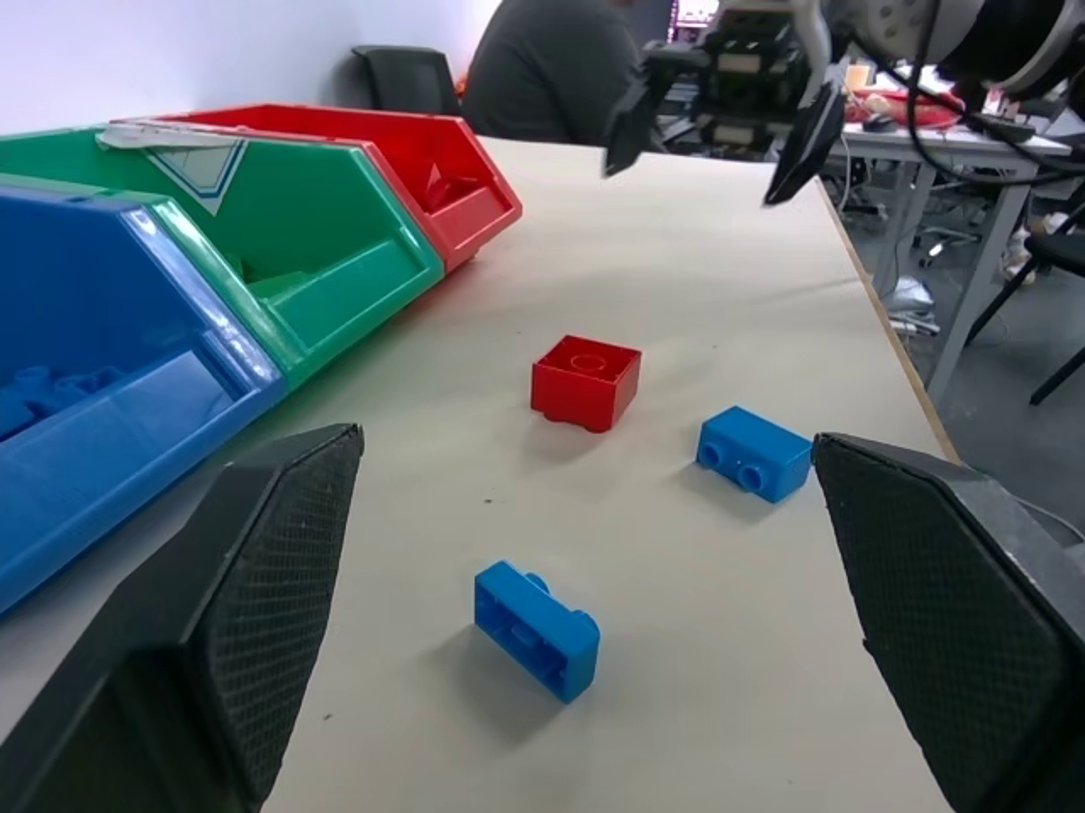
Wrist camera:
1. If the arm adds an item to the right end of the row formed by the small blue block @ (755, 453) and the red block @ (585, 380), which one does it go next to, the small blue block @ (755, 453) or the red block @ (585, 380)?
the small blue block
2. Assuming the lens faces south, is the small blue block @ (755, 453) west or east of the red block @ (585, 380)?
west
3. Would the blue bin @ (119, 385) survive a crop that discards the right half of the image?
yes
